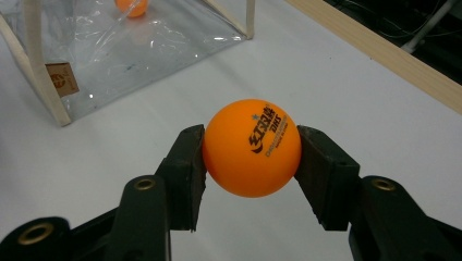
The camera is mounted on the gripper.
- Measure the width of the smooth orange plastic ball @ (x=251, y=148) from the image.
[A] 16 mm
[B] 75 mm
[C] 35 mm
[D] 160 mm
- [C]
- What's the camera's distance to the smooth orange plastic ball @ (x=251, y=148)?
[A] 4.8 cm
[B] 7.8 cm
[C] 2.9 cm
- [B]
